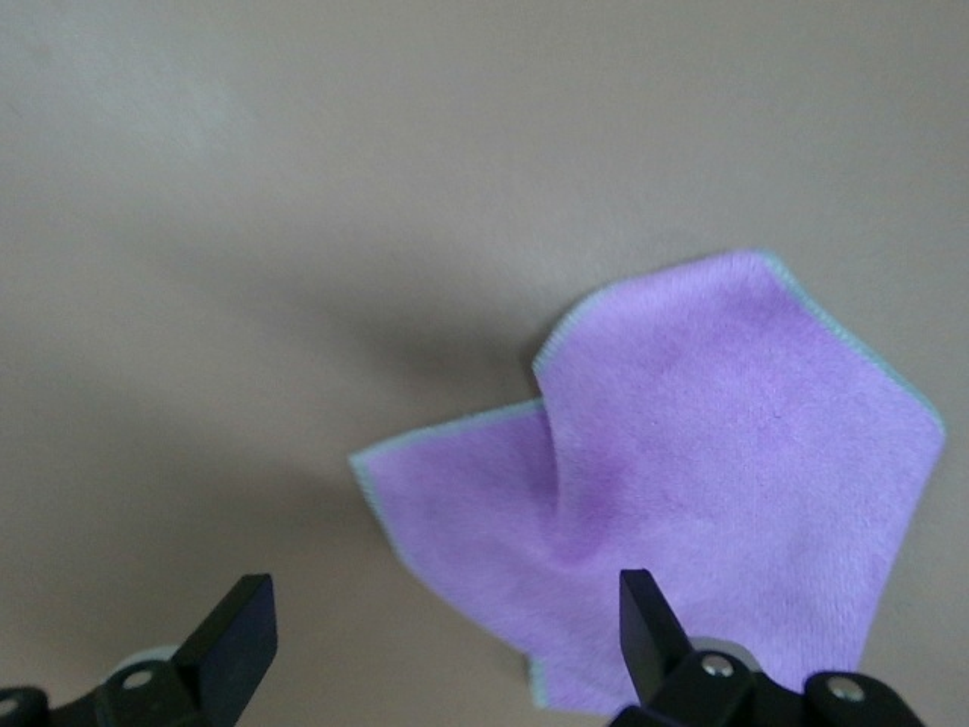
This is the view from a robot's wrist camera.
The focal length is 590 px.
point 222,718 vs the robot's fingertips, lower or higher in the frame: lower
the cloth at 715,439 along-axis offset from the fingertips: 0.102 m
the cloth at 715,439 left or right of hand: right
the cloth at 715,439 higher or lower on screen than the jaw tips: higher
